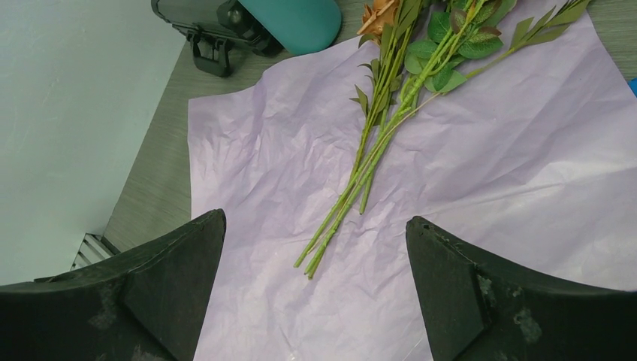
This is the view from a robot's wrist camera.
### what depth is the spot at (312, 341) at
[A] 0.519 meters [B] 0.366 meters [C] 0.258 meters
B

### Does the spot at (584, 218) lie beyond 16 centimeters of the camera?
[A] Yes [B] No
A

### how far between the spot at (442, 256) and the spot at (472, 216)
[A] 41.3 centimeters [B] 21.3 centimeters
B

